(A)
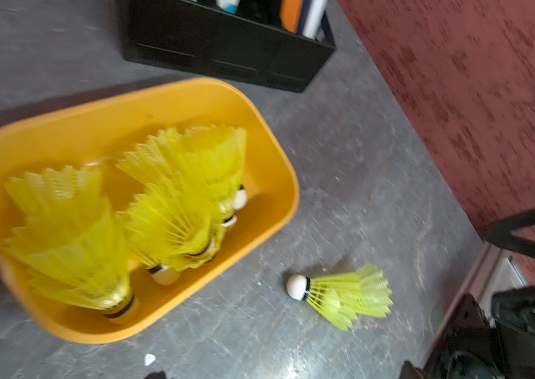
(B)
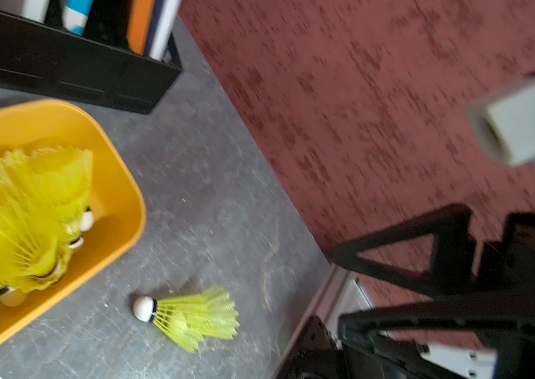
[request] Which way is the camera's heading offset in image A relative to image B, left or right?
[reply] Left
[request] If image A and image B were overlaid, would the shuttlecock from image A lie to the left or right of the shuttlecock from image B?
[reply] Right
